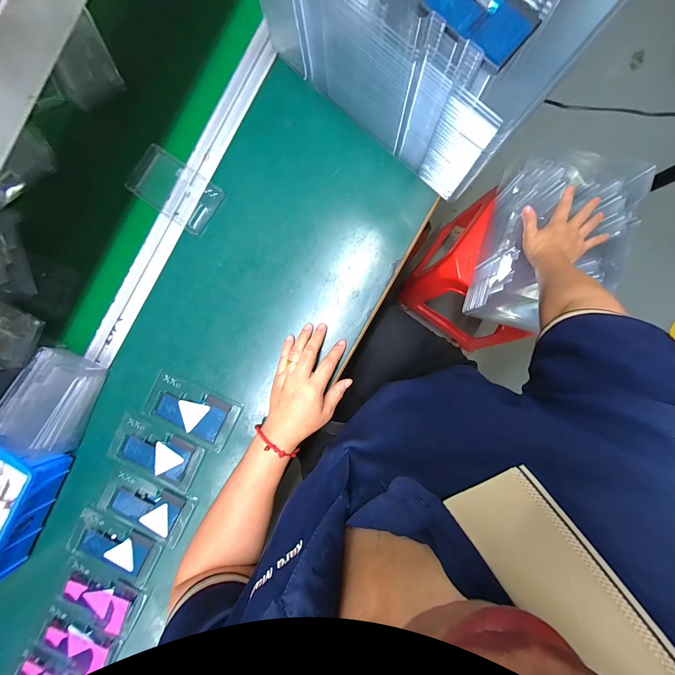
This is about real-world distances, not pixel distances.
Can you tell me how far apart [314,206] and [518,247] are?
39.9 centimetres

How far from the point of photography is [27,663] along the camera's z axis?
41.6 cm

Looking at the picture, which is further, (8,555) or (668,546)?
(8,555)

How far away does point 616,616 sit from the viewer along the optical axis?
0.109 m

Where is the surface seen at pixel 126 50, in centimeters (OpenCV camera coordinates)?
(-32.8, -44.7, 44.7)

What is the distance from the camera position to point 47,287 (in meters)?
0.421

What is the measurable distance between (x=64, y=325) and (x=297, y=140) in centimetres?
43.7

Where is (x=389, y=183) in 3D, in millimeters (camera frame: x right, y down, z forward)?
(72, -212, 395)

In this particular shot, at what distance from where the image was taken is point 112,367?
1.363ft

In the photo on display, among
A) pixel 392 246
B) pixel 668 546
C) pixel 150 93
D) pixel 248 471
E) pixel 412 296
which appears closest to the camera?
pixel 668 546

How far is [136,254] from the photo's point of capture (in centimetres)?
42.9

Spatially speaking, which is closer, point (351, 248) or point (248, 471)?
point (248, 471)

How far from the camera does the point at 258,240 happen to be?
0.411m

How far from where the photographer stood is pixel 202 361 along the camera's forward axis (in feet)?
1.349

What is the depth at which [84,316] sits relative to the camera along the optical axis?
42.5 centimetres

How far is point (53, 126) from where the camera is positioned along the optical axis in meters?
0.417

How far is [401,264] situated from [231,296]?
0.805 feet

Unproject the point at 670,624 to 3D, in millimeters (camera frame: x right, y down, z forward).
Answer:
(120, 104, 104)

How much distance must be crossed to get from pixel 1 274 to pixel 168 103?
40.7 centimetres

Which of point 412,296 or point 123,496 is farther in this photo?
point 412,296

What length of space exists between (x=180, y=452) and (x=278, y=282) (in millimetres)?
281

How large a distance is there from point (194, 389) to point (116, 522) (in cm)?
22.7

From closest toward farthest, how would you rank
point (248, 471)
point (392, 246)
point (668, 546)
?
point (668, 546)
point (248, 471)
point (392, 246)
